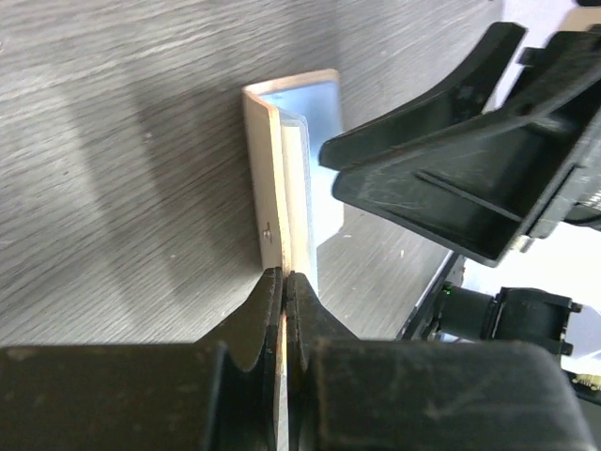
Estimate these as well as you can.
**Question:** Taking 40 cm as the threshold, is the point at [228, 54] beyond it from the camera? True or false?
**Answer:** False

